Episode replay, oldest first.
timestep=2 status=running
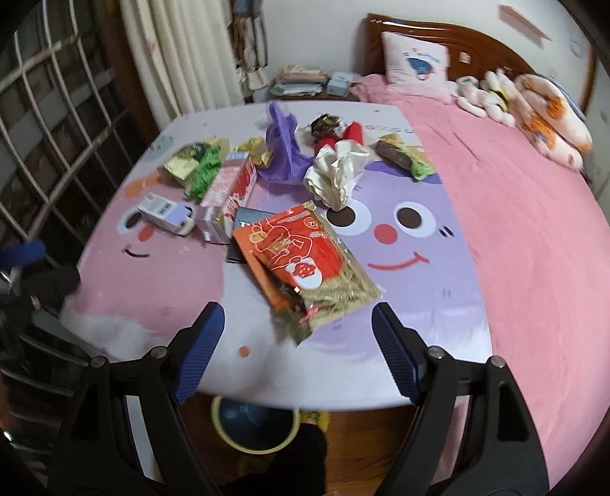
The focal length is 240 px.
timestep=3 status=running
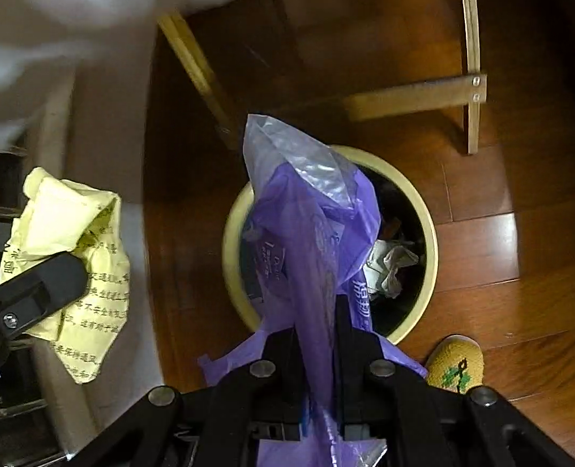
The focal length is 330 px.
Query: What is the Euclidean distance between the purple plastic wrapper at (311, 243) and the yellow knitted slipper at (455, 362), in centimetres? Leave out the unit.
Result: 53.9
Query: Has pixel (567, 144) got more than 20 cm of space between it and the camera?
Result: yes
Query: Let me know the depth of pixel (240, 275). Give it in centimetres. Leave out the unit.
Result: 40.0
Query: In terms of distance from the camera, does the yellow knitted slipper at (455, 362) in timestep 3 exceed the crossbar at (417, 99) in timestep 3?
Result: yes
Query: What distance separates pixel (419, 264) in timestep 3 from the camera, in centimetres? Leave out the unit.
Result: 39.5
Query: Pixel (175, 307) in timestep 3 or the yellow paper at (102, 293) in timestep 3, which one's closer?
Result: yellow paper at (102, 293) in timestep 3
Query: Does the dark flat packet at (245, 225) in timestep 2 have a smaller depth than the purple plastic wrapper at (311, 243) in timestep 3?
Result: no
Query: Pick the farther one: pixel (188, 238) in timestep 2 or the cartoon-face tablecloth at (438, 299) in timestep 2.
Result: pixel (188, 238) in timestep 2
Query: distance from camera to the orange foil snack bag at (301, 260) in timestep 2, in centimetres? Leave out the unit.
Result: 26.5
